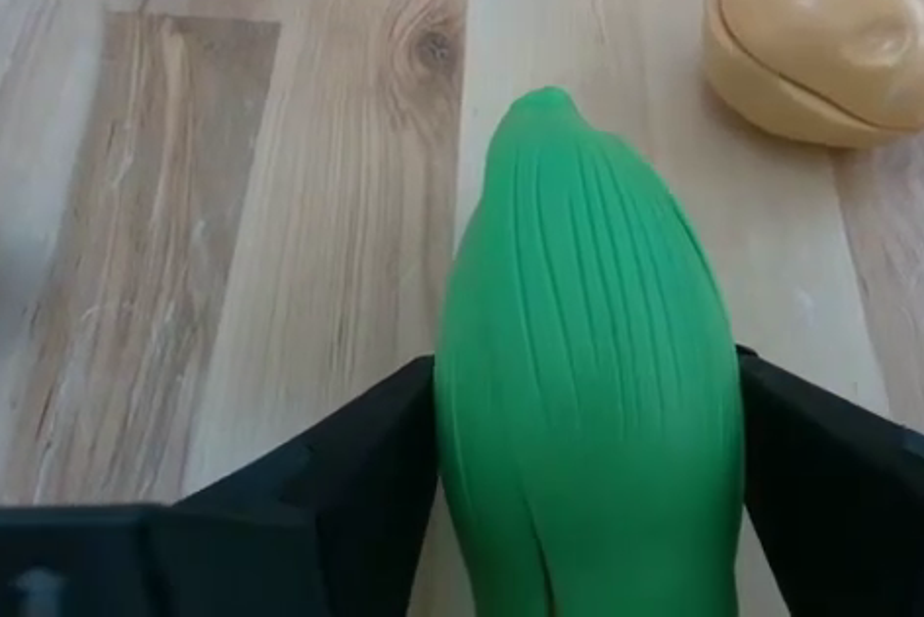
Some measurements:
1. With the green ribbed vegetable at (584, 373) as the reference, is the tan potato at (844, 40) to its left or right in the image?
Right.
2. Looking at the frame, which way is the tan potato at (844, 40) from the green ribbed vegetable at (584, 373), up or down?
Up.
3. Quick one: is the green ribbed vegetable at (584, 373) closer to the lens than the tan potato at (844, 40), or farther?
Closer.
